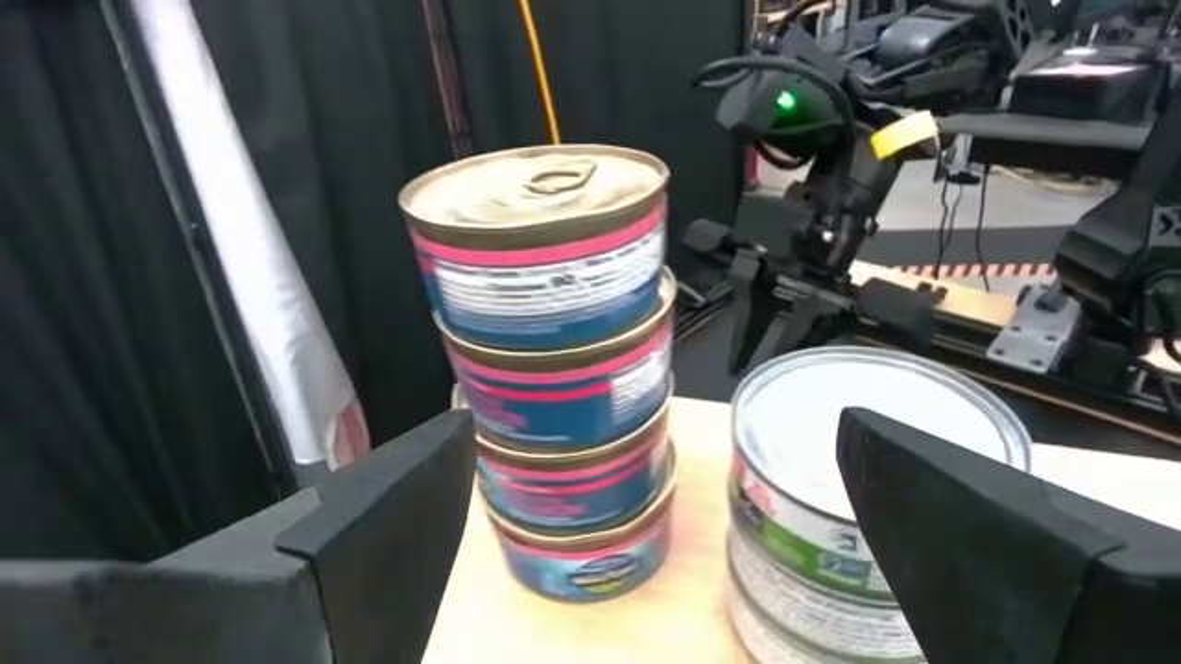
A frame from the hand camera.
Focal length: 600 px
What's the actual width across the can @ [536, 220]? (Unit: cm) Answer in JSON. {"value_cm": 7.8}
